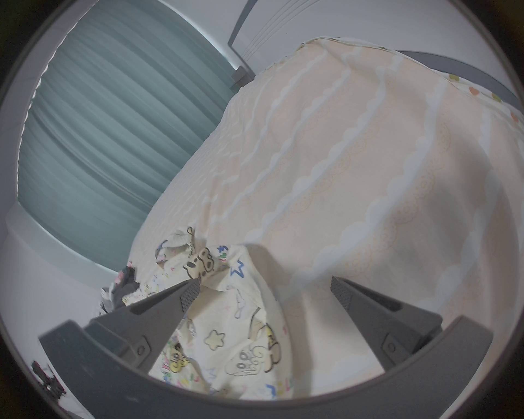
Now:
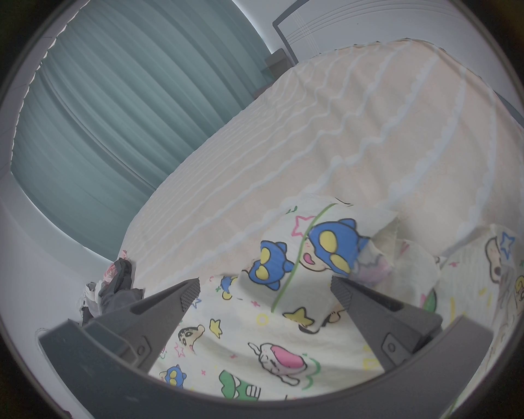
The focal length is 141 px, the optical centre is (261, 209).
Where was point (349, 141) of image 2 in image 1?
[221, 182]
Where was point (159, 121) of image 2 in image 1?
[147, 148]
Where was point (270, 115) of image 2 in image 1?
[215, 146]
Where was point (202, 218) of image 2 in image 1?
[166, 233]
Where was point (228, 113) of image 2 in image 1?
[205, 131]
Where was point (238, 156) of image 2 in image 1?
[189, 188]
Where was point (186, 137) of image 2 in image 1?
[173, 159]
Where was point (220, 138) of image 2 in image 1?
[191, 163]
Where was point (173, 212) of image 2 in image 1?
[157, 229]
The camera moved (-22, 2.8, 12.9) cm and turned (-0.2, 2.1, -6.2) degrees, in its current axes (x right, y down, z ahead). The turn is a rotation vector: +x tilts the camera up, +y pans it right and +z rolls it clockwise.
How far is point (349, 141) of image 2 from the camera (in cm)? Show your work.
Match in image 1: (221, 182)
Lens distortion: too large to triangulate
Depth by eye: about 17.2 cm
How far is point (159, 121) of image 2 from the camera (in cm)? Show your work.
Match in image 1: (147, 148)
Lens distortion: too large to triangulate
Depth by eye: about 92.0 cm
